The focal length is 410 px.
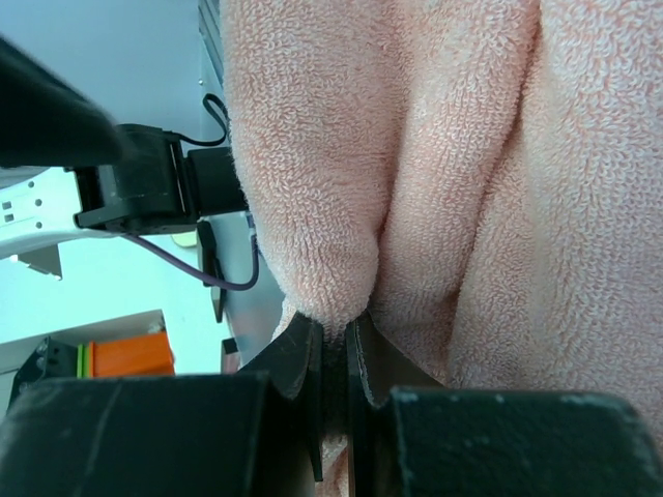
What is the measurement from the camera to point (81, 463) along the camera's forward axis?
30mm

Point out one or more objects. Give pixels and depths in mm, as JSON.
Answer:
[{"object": "pink terry", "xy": [445, 155], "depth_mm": 106}]

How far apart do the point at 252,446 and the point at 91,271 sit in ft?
10.682

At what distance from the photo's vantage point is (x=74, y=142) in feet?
0.368

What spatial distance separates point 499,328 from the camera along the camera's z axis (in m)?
0.109

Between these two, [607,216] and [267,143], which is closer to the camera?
[607,216]

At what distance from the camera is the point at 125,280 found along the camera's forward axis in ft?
9.335

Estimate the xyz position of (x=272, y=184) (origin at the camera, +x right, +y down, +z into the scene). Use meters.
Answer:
(-0.018, -0.019, 0.109)

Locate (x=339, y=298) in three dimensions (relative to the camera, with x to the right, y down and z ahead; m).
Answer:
(0.000, 0.012, 0.113)

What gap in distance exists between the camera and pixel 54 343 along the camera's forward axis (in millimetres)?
2642

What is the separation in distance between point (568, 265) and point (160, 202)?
303 millimetres

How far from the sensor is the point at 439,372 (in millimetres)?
136

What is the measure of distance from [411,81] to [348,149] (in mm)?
26

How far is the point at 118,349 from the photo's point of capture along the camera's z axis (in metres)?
2.814

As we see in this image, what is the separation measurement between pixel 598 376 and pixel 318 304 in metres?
0.069

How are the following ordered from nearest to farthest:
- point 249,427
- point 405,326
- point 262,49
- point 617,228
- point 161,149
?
point 249,427 < point 617,228 < point 262,49 < point 405,326 < point 161,149

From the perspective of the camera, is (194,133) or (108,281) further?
(108,281)

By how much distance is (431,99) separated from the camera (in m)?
0.107
